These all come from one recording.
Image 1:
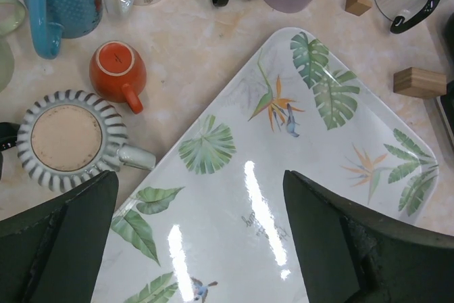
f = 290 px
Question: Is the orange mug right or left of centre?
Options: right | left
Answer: left

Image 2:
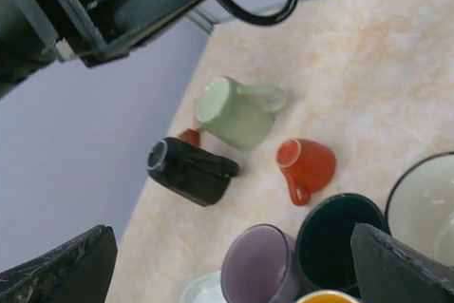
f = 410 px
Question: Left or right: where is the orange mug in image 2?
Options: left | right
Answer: right

